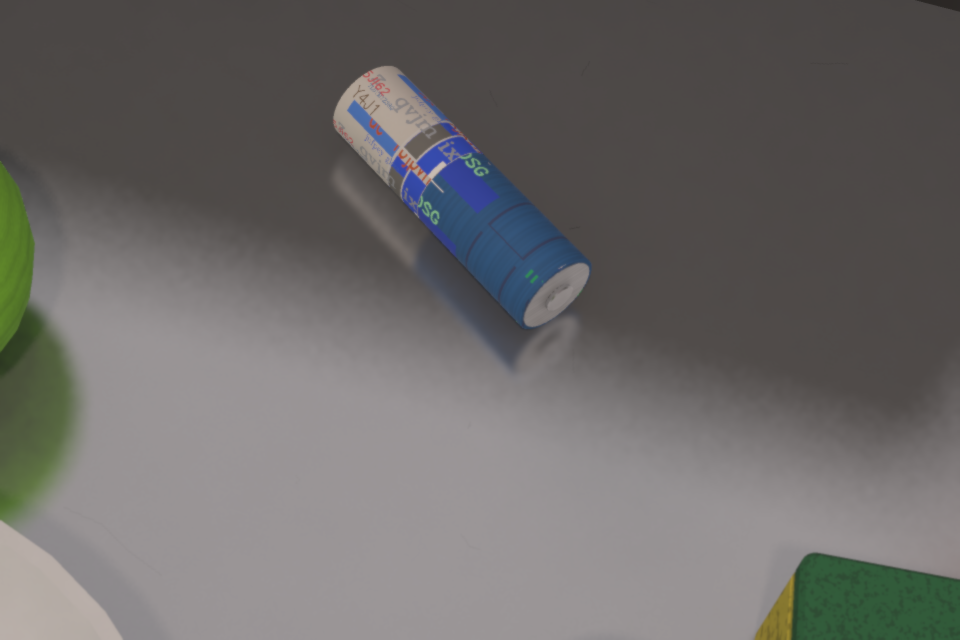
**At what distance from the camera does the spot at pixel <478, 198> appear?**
About 325 mm.

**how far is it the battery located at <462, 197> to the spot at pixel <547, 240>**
About 22 mm.

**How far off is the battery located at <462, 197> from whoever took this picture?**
Around 326 mm.

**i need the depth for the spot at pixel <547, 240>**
That's 320 mm.

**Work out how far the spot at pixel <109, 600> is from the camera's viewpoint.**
Around 289 mm.

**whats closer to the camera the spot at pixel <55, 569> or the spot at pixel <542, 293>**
The spot at pixel <55, 569>, I think.

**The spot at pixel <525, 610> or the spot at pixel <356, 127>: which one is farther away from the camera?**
The spot at pixel <356, 127>, I'd say.

